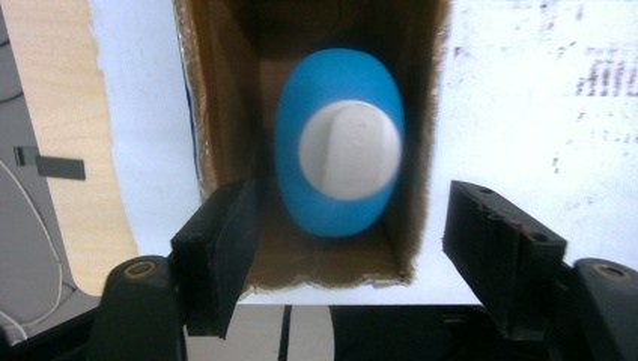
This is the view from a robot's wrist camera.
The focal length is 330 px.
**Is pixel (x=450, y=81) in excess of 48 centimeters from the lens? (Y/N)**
N.

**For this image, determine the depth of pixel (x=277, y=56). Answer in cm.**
Roughly 29.2 centimeters.

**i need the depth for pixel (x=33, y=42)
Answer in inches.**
Roughly 12.4 inches.

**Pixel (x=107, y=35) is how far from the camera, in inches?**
Roughly 12.0 inches.

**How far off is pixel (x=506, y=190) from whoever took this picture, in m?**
Roughly 0.332 meters.

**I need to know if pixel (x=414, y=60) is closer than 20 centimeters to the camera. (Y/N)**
Y.

